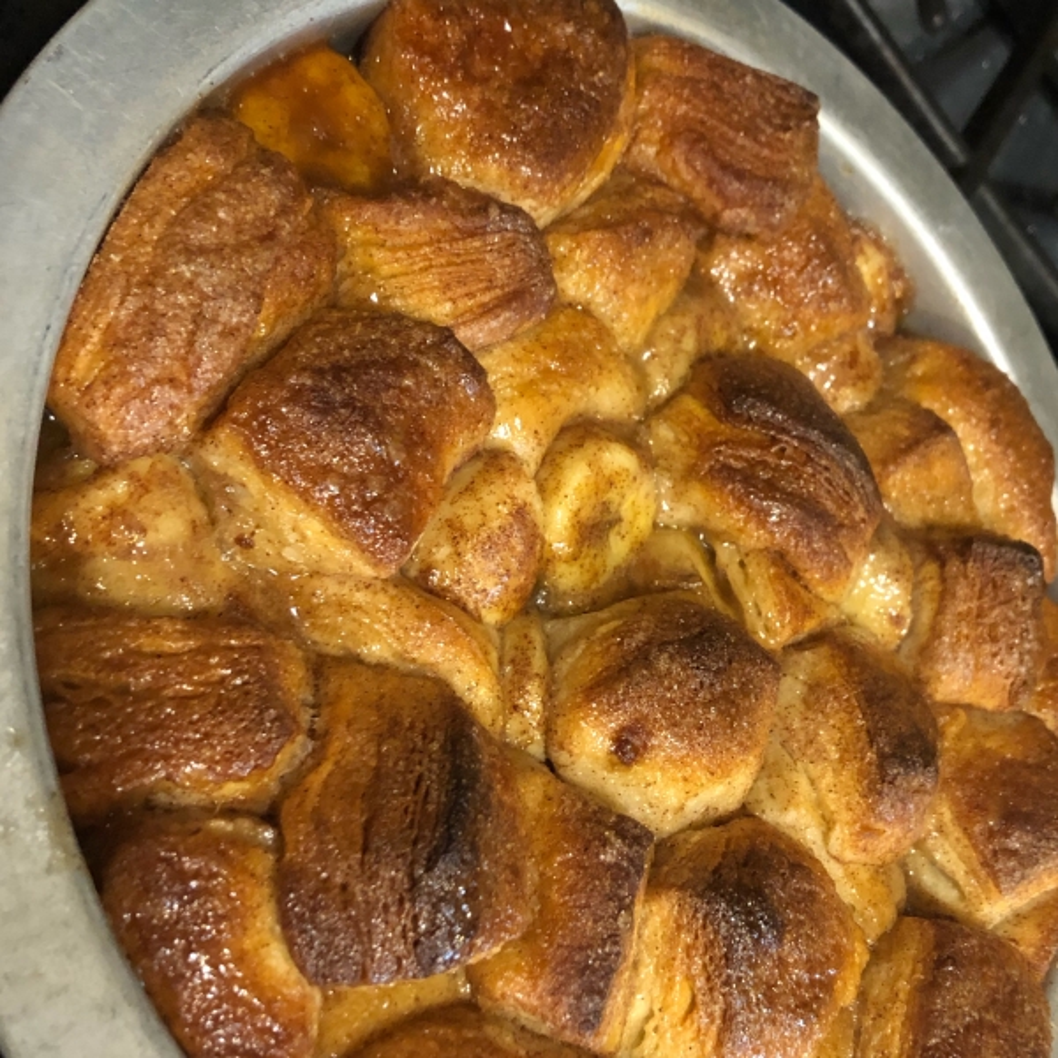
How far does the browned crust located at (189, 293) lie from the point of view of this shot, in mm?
272 mm
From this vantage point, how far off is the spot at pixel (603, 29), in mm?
329 mm
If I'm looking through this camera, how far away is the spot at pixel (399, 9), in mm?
313 mm
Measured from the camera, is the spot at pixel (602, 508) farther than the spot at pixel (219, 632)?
Yes
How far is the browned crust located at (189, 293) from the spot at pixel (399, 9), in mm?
75 mm
